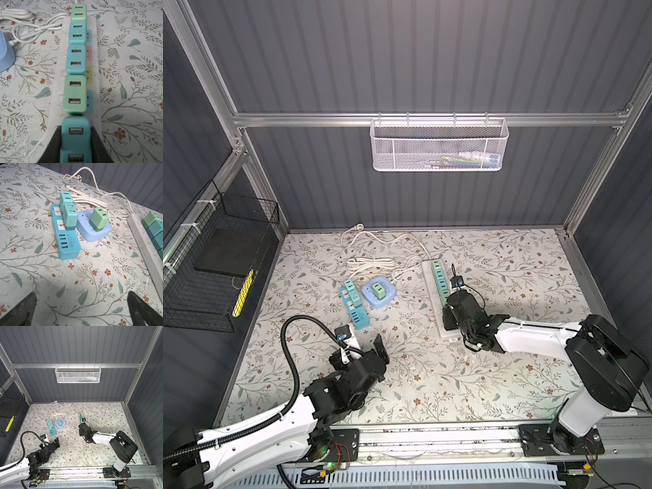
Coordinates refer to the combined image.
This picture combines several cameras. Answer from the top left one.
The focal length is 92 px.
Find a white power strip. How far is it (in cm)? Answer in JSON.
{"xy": [58, 84], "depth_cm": 15.4}
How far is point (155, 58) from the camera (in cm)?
19.2
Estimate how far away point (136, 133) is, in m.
0.145
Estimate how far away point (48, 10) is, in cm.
27.8
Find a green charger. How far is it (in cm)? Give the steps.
Pixel: (74, 93)
Edge pixels: (63, 94), (86, 94)
Size in pixels = 86 - 63 = 23 px
Actual size ≈ 2.5 cm
Depth = focal length * actual size / size in pixels = 92 * 2.5 / 23 = 10.0 cm
